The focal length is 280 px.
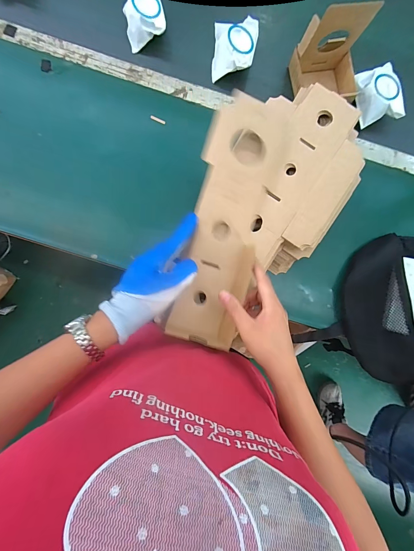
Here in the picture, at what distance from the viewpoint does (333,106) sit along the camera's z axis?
1.566ft

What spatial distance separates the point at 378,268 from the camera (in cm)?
52.9

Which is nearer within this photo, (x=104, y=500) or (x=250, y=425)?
(x=104, y=500)

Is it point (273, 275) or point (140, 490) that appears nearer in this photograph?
point (140, 490)

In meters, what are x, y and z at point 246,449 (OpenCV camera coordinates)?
(0.032, 0.141, 0.228)

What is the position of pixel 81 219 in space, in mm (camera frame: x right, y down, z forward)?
(-233, -104, 525)

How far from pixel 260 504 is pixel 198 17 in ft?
2.42

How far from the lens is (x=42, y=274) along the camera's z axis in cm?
125.5

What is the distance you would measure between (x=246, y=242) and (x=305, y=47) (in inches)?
15.03

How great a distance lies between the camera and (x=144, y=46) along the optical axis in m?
0.56

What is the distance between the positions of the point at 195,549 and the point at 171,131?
59.3 cm

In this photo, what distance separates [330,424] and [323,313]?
0.90 metres

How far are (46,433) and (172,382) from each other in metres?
0.12

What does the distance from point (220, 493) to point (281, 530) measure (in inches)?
1.60

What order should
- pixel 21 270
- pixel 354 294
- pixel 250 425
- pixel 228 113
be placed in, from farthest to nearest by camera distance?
pixel 21 270 → pixel 354 294 → pixel 228 113 → pixel 250 425

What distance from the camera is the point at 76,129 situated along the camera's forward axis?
536 millimetres

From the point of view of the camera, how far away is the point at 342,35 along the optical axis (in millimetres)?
527

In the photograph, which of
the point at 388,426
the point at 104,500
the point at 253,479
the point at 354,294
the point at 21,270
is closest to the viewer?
the point at 104,500

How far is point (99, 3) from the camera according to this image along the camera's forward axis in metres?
0.58

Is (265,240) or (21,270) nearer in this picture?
(265,240)

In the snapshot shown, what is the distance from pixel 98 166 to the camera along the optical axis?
0.53 metres

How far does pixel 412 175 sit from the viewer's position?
1.891 feet

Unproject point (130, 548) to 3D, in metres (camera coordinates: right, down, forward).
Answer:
(-0.040, 0.143, 0.148)
